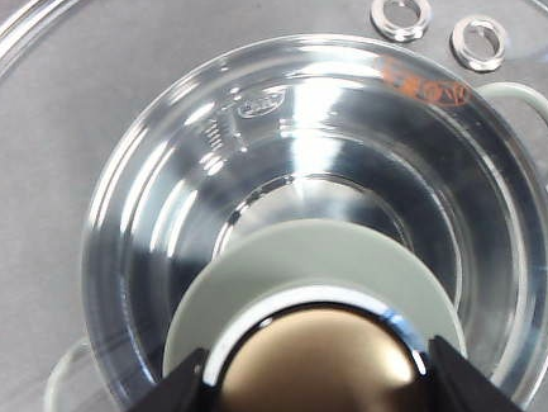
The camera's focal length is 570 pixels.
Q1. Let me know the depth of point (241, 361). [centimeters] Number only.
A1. 10.0

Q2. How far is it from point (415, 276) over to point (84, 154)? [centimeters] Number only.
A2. 36.4

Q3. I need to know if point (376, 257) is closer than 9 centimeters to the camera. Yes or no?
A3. no

